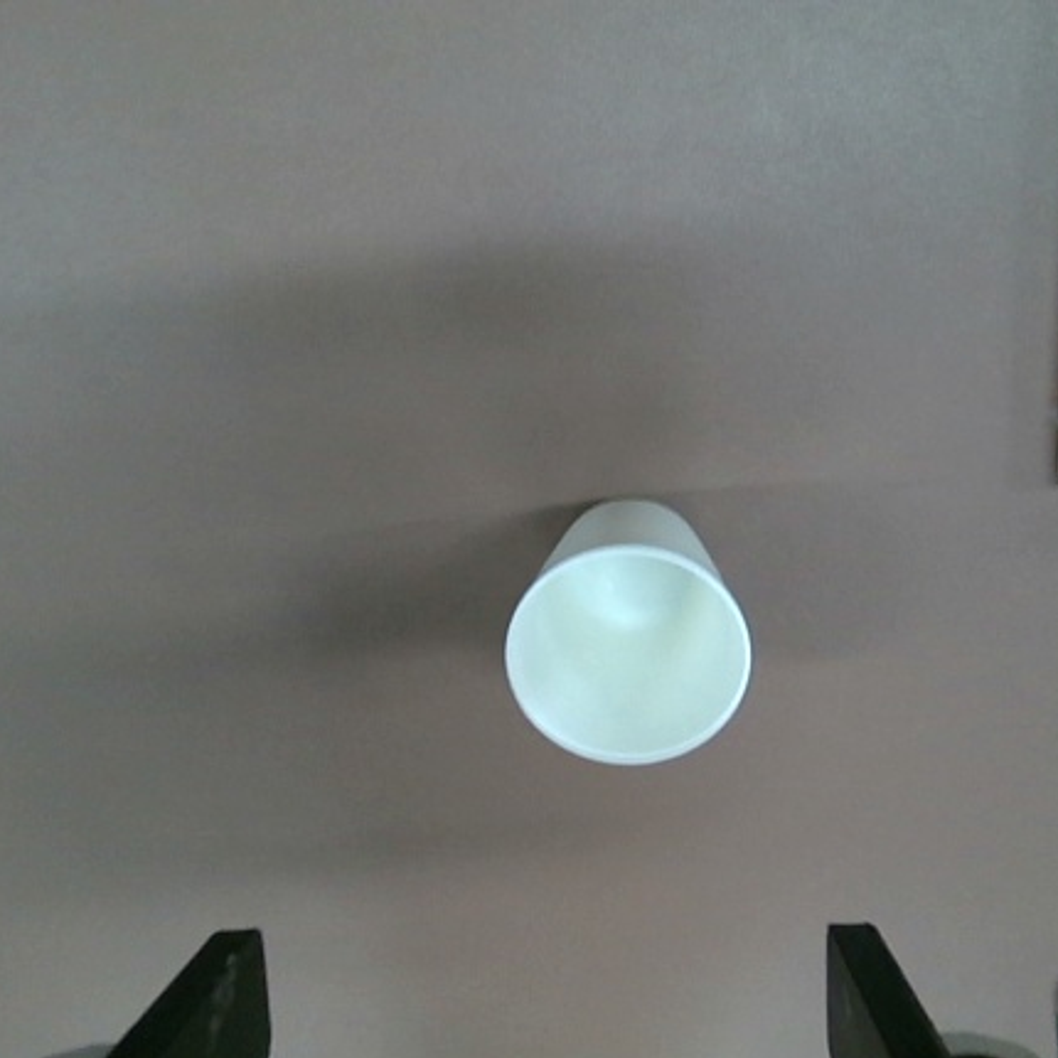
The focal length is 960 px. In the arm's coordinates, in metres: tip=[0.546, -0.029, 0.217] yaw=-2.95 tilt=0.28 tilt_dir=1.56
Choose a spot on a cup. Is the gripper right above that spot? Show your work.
Cup: pixel (628, 645)
Going straight down, the gripper lands at: (606, 532)
Offset right in the image ≈ 0.009 m
Offset up in the image ≈ -0.041 m
Image right, in the arm's axes = (cos(yaw), sin(yaw)) = (cos(-2.95), sin(-2.95)) = (-0.982, -0.190)
Image up, in the arm's axes = (-sin(yaw), cos(yaw)) = (0.190, -0.982)
Move = offset right * image right + offset up * image up = 0.009 * (-0.982, -0.190) + (-0.041) * (0.190, -0.982) = (-0.017, 0.039) m
Target = tip + move = (0.546, -0.029) + (-0.017, 0.039) = (0.529, 0.010) m
Distance to move = sqrt((-0.017)^2 + 0.039^2) = 0.043 m
Lined up (within 0.02 m)? 0.043 >= 0.02, so no
